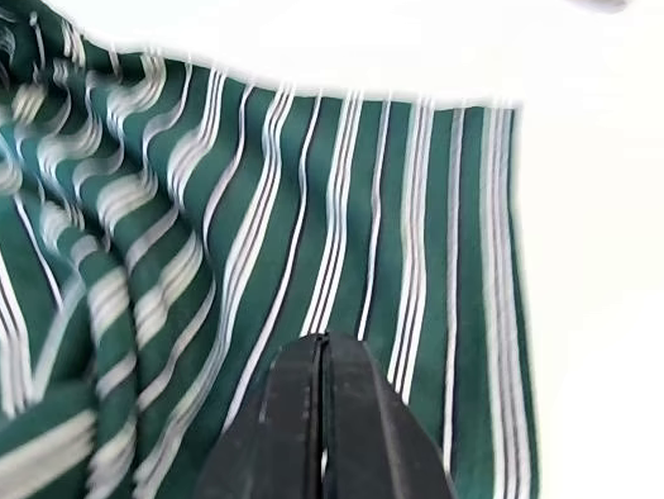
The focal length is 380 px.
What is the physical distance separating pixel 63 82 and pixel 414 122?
0.196m

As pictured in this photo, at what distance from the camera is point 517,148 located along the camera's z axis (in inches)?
8.30

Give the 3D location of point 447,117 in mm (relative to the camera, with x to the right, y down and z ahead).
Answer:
(64, -73, 223)

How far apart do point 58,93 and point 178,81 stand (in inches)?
2.49

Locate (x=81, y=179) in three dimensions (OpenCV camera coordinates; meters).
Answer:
(-0.109, -0.030, 0.174)

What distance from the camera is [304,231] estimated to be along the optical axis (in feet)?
0.566

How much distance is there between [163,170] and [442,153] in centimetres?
13.9

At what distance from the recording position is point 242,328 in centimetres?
14.0

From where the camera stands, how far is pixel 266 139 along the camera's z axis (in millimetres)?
210

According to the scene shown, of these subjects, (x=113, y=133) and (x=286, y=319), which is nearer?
(x=286, y=319)

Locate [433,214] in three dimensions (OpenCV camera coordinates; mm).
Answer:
(48, -16, 186)

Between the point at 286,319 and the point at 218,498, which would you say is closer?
the point at 218,498

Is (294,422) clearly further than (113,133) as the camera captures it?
No

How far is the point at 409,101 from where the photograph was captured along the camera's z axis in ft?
0.754

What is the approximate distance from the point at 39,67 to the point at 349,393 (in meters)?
0.284

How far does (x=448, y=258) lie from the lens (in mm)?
171

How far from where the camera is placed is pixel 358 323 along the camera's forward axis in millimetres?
145

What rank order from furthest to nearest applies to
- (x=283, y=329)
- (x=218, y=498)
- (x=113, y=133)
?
1. (x=113, y=133)
2. (x=283, y=329)
3. (x=218, y=498)

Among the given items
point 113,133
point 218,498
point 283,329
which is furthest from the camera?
point 113,133

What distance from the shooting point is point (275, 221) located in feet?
0.574

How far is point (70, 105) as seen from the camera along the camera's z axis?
213 millimetres

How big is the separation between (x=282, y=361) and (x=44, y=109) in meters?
0.218

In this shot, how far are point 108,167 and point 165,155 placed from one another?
26mm
